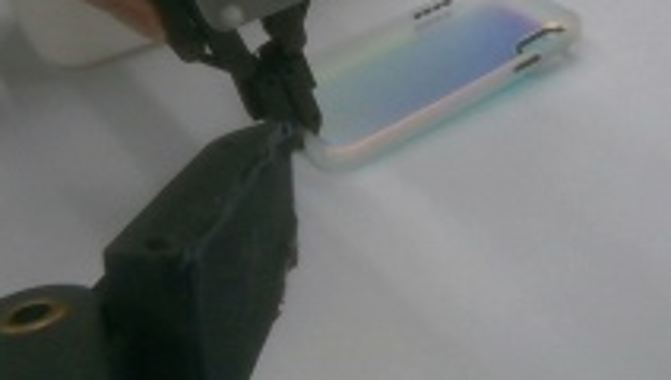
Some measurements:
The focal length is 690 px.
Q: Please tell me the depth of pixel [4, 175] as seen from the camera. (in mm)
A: 303
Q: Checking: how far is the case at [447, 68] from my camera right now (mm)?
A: 325
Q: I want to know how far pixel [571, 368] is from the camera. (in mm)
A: 207
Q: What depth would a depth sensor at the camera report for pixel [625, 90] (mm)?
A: 299
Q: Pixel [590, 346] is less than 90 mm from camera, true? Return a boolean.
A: False
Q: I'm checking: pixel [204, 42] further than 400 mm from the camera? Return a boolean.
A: False
